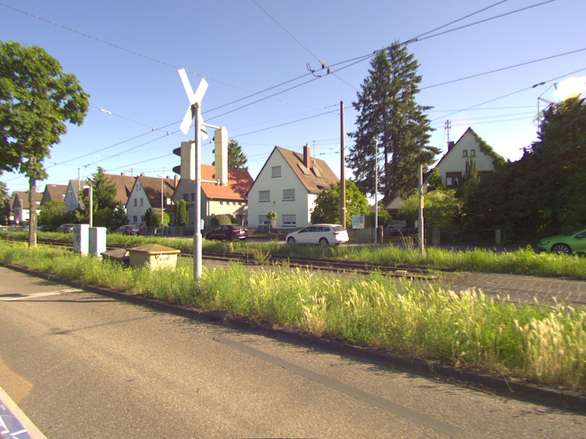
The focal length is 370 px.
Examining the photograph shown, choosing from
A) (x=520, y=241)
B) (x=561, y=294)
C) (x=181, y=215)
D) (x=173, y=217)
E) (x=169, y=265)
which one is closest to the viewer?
(x=561, y=294)

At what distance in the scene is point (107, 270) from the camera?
8.84m

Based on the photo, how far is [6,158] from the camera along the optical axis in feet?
55.0

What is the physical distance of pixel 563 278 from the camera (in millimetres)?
9808

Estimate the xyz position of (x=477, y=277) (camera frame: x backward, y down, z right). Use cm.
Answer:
(-981, 149, 483)

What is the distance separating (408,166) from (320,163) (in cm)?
1234

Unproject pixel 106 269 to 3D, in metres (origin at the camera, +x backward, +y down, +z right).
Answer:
(-9.08, 1.22, -4.72)

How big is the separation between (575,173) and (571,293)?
51.7 ft

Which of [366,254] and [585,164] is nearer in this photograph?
[366,254]

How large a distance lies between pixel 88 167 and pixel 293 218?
21.2 meters

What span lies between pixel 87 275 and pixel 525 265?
1202 cm

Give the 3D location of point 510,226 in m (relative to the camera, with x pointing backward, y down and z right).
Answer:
(-21.07, 0.37, 12.19)

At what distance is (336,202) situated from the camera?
1196 inches

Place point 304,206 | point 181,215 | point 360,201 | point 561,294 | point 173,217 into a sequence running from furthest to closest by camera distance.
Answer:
point 173,217 > point 181,215 > point 304,206 > point 360,201 > point 561,294

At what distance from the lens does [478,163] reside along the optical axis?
3452cm

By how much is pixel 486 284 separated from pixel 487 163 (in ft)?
97.1

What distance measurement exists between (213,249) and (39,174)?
8735 mm

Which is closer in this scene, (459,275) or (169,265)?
(169,265)

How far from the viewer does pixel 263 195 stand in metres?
42.0

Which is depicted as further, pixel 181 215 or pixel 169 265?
pixel 181 215

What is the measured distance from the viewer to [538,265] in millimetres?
10741

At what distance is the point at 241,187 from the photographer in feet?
180

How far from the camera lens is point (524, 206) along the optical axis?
20.0 metres
